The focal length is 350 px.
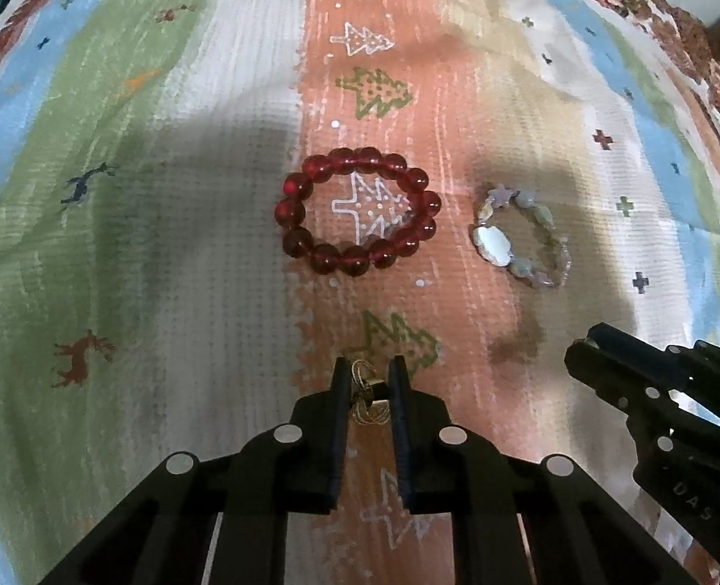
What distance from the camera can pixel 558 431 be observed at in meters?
0.154

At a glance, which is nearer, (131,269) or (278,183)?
(131,269)

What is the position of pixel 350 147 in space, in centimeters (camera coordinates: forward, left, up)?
(16.3, 0.5, 7.1)

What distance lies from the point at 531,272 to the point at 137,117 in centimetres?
22.7

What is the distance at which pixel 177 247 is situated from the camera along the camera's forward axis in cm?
13.5

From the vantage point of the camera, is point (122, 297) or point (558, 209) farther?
point (558, 209)

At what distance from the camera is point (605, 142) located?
0.212 meters

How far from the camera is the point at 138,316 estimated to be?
127mm

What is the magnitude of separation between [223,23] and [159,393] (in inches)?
8.83

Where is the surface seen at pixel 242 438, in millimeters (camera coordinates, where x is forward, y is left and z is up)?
(126, 47, -58)

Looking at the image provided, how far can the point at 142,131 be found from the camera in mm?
138

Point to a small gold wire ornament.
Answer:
(367, 399)

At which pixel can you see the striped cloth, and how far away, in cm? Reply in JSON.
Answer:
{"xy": [134, 193], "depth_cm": 12.8}

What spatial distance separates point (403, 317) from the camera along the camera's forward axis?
0.502 feet

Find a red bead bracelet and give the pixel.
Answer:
(359, 210)

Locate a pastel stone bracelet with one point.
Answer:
[524,236]

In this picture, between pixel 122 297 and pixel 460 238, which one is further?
pixel 460 238

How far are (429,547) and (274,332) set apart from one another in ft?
0.392

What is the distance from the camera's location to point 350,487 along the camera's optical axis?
0.426 feet

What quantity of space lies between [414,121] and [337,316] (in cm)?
11.5

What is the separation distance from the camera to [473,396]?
14.9cm
